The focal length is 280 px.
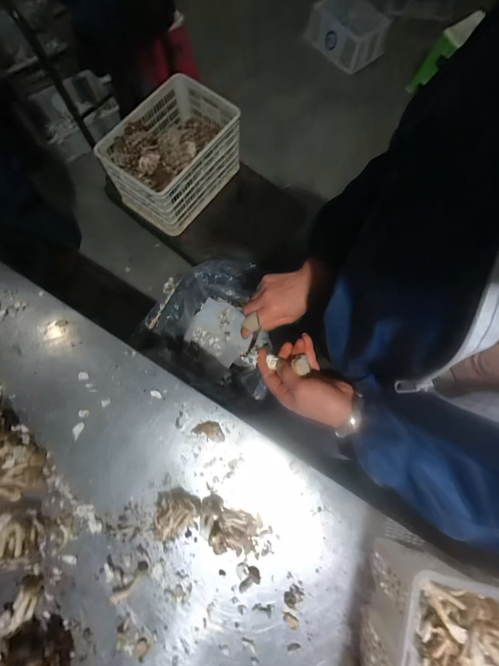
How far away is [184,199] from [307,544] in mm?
1269

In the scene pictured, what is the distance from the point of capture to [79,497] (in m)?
0.578

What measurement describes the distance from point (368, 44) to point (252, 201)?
1.612 meters

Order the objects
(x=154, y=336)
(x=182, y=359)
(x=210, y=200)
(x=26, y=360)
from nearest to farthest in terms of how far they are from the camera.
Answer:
(x=26, y=360) → (x=154, y=336) → (x=182, y=359) → (x=210, y=200)

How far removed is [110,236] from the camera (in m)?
1.670

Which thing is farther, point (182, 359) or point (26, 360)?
point (182, 359)

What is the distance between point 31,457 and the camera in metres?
0.571

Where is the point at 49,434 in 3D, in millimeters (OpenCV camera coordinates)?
(-434, 221, 606)

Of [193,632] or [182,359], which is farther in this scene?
[182,359]

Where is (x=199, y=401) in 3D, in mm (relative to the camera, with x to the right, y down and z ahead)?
(-110, 151, 615)

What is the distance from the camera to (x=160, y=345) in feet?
2.809

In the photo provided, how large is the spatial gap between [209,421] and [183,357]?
48.0cm

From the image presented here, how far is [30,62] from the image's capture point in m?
1.758

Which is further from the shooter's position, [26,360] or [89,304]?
[89,304]

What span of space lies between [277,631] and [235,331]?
0.763 metres

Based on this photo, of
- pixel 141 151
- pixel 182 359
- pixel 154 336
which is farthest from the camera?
pixel 141 151

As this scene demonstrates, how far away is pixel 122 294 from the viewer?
4.849ft

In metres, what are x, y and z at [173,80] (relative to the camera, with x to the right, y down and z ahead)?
(-0.334, -1.116, 1.232)

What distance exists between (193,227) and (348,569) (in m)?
1.431

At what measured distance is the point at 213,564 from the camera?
21.81 inches

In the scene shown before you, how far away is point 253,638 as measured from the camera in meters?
0.525

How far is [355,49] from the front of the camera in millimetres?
1918

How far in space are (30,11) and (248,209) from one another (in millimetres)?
1890
